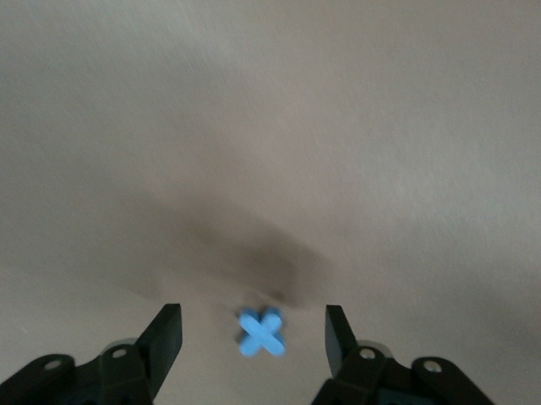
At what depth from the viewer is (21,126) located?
16.2 cm

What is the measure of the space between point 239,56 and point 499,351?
210 mm

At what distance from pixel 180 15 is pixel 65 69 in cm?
6.2

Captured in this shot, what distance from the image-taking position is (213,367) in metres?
0.188

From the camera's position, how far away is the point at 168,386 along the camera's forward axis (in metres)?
0.192

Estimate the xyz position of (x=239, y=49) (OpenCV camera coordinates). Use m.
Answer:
(-0.016, -0.074, 0.153)

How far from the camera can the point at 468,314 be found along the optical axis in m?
0.178

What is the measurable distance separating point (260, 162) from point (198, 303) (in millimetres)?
85

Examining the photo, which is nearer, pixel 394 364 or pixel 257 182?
pixel 394 364

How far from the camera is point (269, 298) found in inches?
7.04

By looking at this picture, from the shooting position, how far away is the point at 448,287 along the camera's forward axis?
175 millimetres

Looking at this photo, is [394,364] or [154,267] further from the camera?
[154,267]

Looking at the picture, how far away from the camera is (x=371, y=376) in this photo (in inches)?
3.86

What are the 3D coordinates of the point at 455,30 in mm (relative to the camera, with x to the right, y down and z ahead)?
(84, -81, 150)

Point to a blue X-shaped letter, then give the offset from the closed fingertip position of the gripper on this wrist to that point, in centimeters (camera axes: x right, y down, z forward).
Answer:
(261,333), offset (0.4, 0.7, 1.2)

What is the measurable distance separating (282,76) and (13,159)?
0.143 m

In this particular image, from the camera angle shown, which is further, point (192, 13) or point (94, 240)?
point (94, 240)

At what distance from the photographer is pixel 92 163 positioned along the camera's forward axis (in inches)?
6.52
